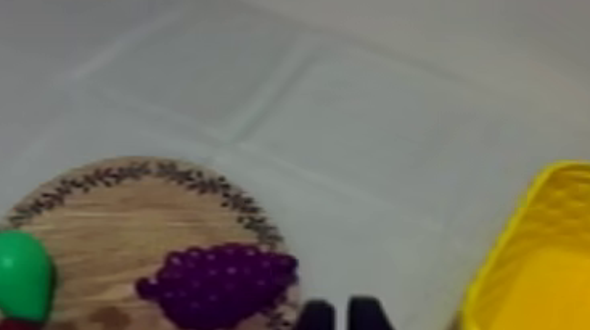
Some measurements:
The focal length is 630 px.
Q1. distance between pixel (53, 231) and pixel (140, 303) in mm?
A1. 116 millimeters

Q2. How far is pixel (409, 197) away from pixel (579, 7) in mm?
A2. 252 millimeters

Q3. Estimate the distance from the camera to pixel (140, 303). I need it in mm.
A3. 500 millimeters

Q4. which one is more distant pixel (32, 68) or pixel (579, 7)
A4. pixel (32, 68)

Q5. Estimate the distance that separates pixel (21, 148) and pixel (28, 150). I need it in mm.
A5. 8 millimeters

